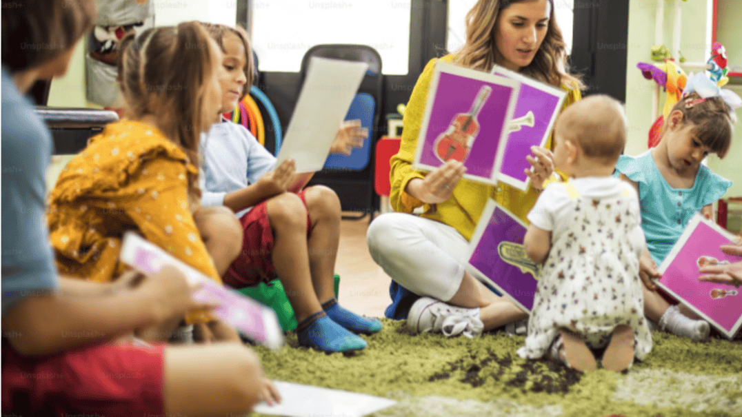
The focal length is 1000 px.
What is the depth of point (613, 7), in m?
4.532
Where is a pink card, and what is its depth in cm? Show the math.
Location: (208, 290)
Endpoints: (124, 240), (283, 338)
Span in the image = √((283 - 124)² + (338 - 240)²) = 187 px
True span ≈ 27.9 cm
Distance = focal length · true span / span in the image = 1000 · 27.9 / 187 = 149.2 cm
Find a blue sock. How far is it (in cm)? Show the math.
Location: (327, 335)
Endpoints: (297, 327), (367, 345)
Span in the image = √((367 - 297)² + (345 - 327)²) = 72 px
True span ≈ 15.6 cm
Distance = focal length · true span / span in the image = 1000 · 15.6 / 72 = 216.7 cm
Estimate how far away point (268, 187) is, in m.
2.137
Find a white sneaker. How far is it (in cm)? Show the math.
Location: (443, 318)
Endpoints: (408, 312), (481, 325)
Span in the image = √((481 - 408)² + (325 - 312)²) = 74 px
True span ≈ 17.6 cm
Distance = focal length · true span / span in the image = 1000 · 17.6 / 74 = 237.8 cm
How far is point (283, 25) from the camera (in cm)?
505.9
